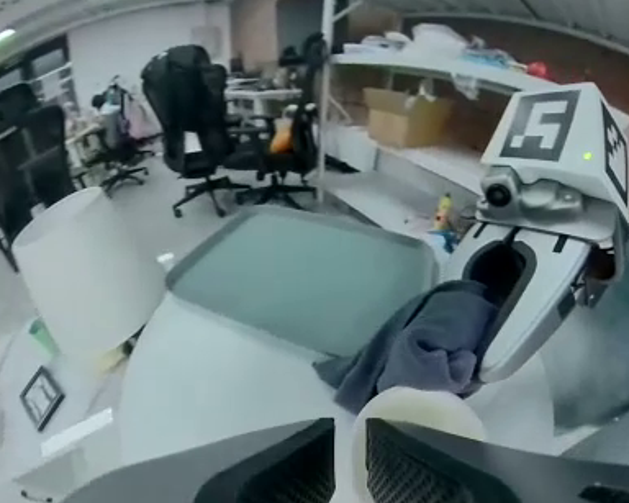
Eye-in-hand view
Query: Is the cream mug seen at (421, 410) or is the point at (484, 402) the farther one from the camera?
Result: the point at (484, 402)
